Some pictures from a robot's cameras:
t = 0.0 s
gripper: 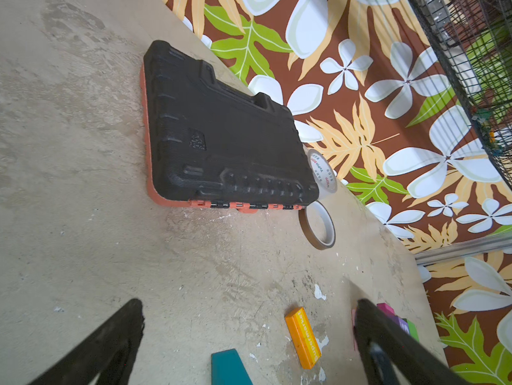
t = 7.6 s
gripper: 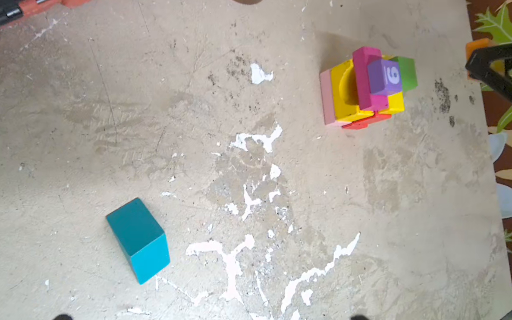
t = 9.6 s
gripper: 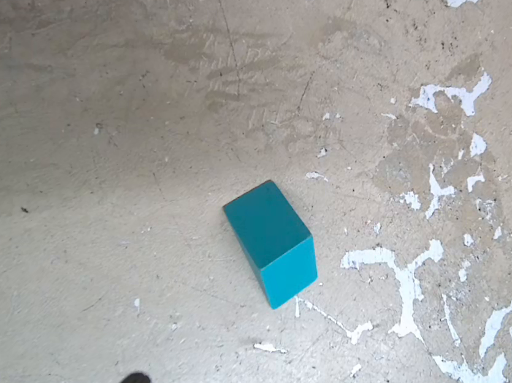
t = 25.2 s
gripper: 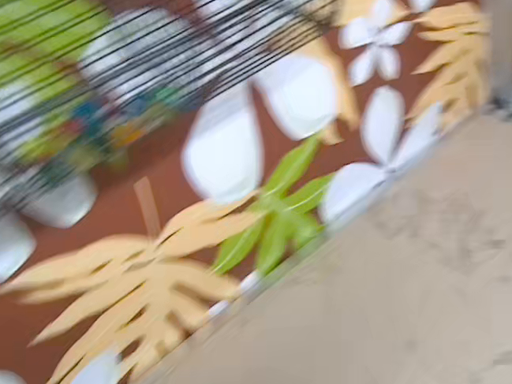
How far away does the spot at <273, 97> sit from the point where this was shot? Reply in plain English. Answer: Depth: 0.581 m.
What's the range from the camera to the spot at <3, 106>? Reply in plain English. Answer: The camera is 0.463 m from the spot at <3, 106>.
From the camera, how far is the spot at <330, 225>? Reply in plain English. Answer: 0.682 m, roughly.
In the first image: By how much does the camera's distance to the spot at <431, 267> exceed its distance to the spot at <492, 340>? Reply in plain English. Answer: 0.195 m farther.
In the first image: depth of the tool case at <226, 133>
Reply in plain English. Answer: Depth: 0.265 m.
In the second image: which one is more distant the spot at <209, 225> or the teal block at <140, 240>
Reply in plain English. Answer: The spot at <209, 225> lies farther out.
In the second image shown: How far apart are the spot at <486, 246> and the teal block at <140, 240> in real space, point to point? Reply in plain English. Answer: Approximately 0.620 m.
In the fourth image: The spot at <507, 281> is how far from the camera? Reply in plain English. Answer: About 0.509 m from the camera.
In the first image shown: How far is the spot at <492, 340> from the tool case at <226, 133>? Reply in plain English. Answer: roughly 0.880 m
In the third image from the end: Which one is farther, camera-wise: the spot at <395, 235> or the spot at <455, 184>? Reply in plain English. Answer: The spot at <455, 184>.
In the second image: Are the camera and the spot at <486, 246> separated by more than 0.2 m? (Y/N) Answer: Y
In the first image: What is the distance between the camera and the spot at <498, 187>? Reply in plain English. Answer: Estimated at 0.584 m.
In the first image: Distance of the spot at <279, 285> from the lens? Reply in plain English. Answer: About 0.303 m from the camera.
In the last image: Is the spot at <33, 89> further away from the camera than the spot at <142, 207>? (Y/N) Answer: N
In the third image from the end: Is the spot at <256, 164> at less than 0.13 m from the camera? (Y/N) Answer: N
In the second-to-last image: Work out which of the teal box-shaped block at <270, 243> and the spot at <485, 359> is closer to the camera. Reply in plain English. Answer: The teal box-shaped block at <270, 243> is in front.
